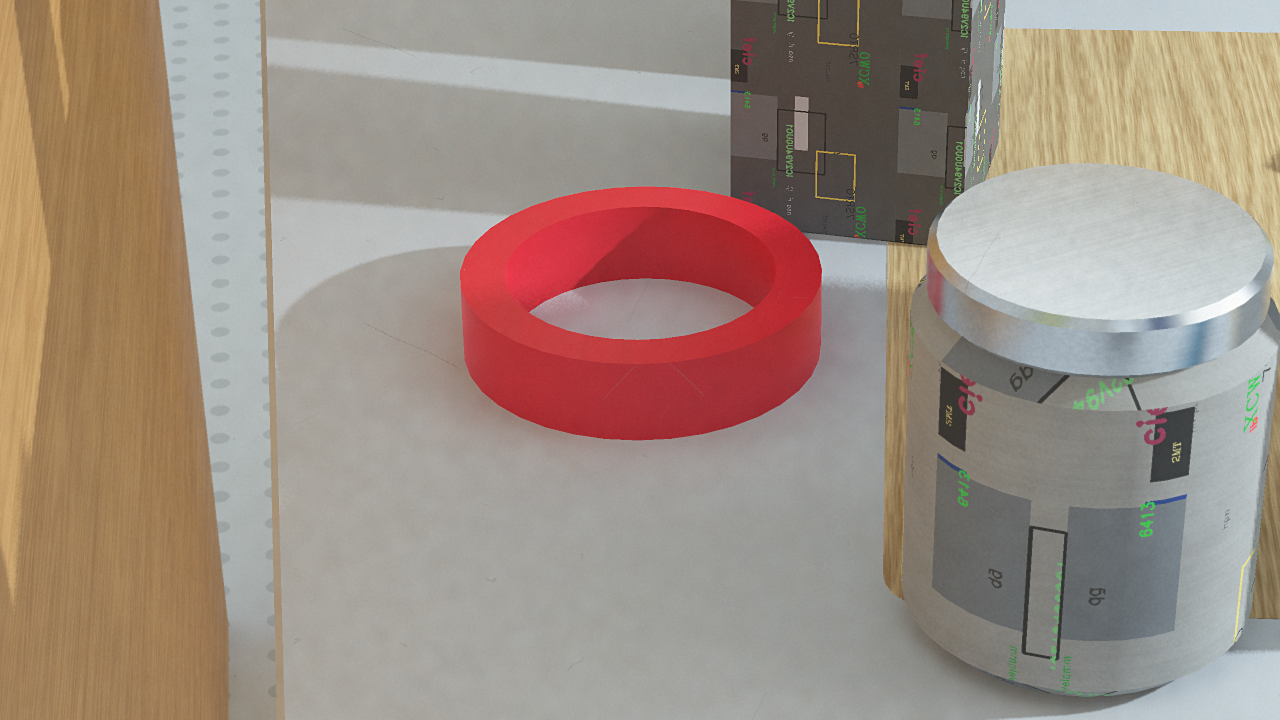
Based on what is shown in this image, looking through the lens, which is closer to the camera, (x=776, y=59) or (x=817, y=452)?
(x=817, y=452)

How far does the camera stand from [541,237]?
844 millimetres

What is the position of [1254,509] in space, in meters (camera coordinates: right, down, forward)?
(0.143, 0.035, 0.682)

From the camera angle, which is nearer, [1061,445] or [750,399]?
[1061,445]

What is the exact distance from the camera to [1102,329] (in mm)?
637

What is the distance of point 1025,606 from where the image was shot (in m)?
0.67

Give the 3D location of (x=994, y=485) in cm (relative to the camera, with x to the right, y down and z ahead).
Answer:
(8.0, 2.8, 66.3)

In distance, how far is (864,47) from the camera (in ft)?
2.79

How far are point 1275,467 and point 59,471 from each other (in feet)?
1.25

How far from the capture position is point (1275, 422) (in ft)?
2.60

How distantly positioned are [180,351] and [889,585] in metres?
0.91

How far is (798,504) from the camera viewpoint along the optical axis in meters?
0.76

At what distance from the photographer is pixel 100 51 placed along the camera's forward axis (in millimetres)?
1207

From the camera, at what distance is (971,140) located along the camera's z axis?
869 mm

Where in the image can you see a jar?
(1088, 427)

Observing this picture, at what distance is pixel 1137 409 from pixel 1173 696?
0.09 metres

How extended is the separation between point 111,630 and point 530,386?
0.32 meters
